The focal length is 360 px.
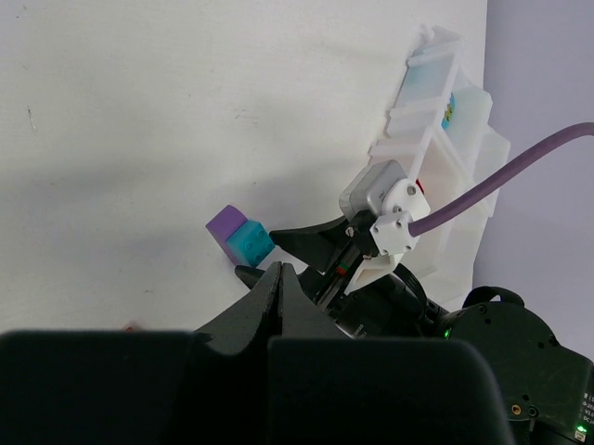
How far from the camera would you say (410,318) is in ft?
0.821

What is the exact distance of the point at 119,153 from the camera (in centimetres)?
27.9

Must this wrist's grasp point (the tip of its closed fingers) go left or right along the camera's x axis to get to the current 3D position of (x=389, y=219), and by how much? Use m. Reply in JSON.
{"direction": "right", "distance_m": 0.057}

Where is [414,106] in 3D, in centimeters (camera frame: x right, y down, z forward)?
(15.1, -15.1, 46.1)

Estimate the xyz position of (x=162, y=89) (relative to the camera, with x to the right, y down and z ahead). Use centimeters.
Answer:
(-10.8, -11.0, 29.4)

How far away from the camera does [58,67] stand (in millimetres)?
245

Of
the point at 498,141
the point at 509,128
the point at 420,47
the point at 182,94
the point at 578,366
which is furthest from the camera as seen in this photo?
the point at 509,128

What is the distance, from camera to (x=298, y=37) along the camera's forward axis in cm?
37.9

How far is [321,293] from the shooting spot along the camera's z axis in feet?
0.791

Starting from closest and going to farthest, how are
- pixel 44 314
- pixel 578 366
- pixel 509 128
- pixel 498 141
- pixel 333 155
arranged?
pixel 578 366 → pixel 44 314 → pixel 333 155 → pixel 498 141 → pixel 509 128

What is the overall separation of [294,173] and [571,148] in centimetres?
54.5

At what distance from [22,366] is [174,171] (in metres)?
0.294

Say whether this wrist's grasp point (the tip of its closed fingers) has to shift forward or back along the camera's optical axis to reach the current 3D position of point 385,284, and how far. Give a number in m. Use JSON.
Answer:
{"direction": "forward", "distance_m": 0.110}

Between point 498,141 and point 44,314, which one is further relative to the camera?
point 498,141

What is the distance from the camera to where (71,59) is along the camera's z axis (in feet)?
0.819

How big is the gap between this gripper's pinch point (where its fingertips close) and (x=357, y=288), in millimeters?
112

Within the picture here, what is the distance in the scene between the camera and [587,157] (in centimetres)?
62.1

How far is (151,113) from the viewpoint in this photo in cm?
29.1

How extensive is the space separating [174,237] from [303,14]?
0.268 meters

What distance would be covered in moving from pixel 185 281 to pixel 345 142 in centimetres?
25.4

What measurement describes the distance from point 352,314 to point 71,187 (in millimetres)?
221

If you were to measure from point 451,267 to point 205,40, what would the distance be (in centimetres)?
47.9

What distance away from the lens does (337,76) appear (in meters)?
0.425

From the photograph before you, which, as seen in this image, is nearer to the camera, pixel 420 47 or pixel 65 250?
pixel 65 250

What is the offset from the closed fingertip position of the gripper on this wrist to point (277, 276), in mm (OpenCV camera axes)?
(0, 0, -26)

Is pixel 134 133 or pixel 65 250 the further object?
pixel 134 133

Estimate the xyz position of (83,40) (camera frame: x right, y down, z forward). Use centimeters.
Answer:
(-15.0, -13.0, 25.3)
